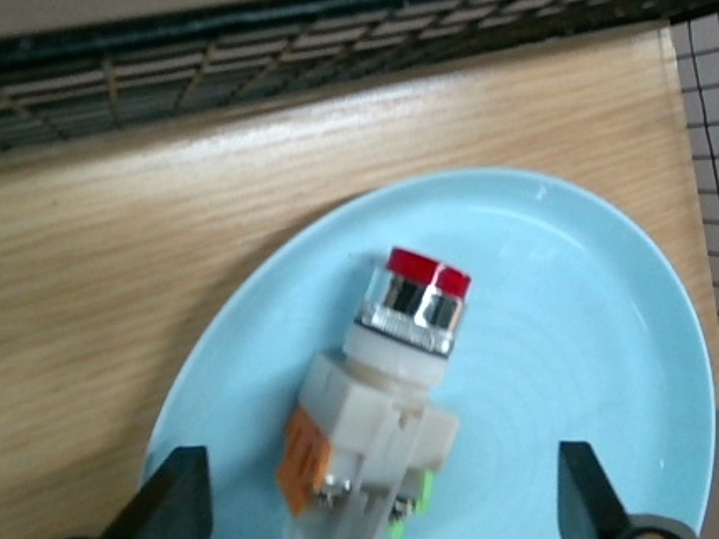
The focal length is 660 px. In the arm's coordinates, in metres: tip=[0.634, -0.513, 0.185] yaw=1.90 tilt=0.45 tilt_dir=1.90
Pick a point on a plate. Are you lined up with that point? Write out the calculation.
Plate: pixel (591, 362)
Where the gripper would land: (387, 464)
Gap right in the image ≈ 0.081 m
Gap up in the image ≈ 0.008 m
Image right, in the arm's axes = (cos(yaw), sin(yaw)) = (cos(1.90), sin(1.90)) = (-0.323, 0.946)
Image up, in the arm's axes = (-sin(yaw), cos(yaw)) = (-0.946, -0.323)
Move = gap right · image right + gap up · image up = 0.081 · (-0.323, 0.946) + 0.008 · (-0.946, -0.323) = (-0.034, 0.074) m
New position = tip + move = (0.634, -0.513) + (-0.034, 0.074) = (0.600, -0.439) m
Length of the move = √((-0.034)² + 0.074²) = 0.081 m
Lined up (within 0.02 m)? 0.081 ≥ 0.02, so no
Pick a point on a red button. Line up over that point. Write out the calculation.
Red button: pixel (383, 415)
Where the gripper would land: (387, 464)
Gap right in the image ≈ -0.004 m
Gap up in the image ≈ 0.016 m
Image right, in the arm's axes = (cos(yaw), sin(yaw)) = (cos(1.90), sin(1.90)) = (-0.323, 0.946)
Image up, in the arm's axes = (-sin(yaw), cos(yaw)) = (-0.946, -0.323)
Move = gap right · image right + gap up · image up = -0.004 · (-0.323, 0.946) + 0.016 · (-0.946, -0.323) = (-0.014, -0.009) m
New position = tip + move = (0.634, -0.513) + (-0.014, -0.009) = (0.620, -0.522) m
Length of the move = √((-0.014)² + (-0.009)²) = 0.017 m
Lined up before moving (within 0.02 m)? 0.017 < 0.02, so yes
